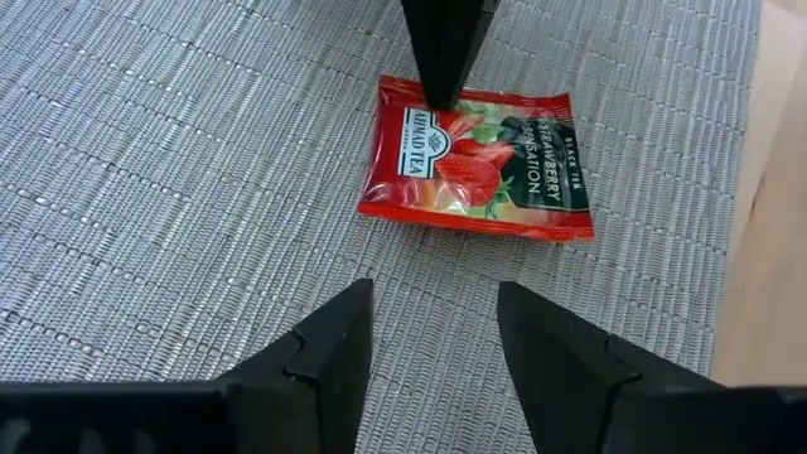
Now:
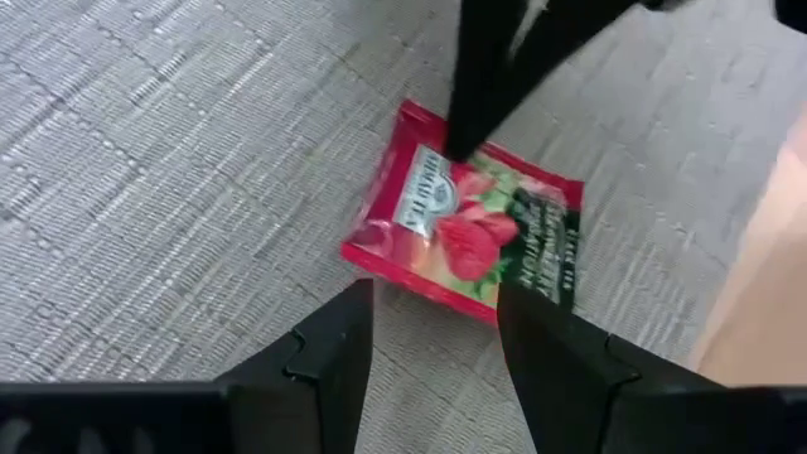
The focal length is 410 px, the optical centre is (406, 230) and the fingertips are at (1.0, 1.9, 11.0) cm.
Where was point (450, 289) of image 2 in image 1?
[466, 217]
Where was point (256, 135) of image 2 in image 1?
[268, 144]
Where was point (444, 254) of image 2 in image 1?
[451, 189]
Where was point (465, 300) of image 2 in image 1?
[485, 221]
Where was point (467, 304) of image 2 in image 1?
[487, 224]
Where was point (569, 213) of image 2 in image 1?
[562, 125]
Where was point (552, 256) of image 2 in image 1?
[555, 165]
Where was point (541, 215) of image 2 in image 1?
[534, 133]
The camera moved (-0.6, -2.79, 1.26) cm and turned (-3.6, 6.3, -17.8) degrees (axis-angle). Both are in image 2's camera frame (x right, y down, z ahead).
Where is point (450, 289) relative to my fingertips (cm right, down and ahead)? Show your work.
Same point in image 1: (466, 217)
Lens distortion: small
Without the rotation = (466, 217) rotated by (3.6, -6.3, 17.8) degrees = (426, 204)
Shift in y = 204 - 289 = -85 px
Pixels from centre = 204 - 230 = -26 px
Depth = (focal length × move down - pixels from centre × move ahead) / shift = (410 × (-2.79) - (-26) × 1.26) / (-85) = (-1143.9 - (-32.76)) / (-85) = -1111.14 / (-85) = 13.1 cm
Right of the camera = (x - centre x) × depth / focal length = (450 - 406) × 13.1 / 410 = 1.4 cm
Down from the camera = (y - centre y) × depth / focal length = (289 - 230) × 13.1 / 410 = 1.9 cm
From the fingertips = (right, down, depth) - fingertips = (1.4, 1.9, 13.1) - (1.0, 1.9, 11.0) = (0.4, 0.0, 2.1) cm
Is that point where the fingertips would close? no
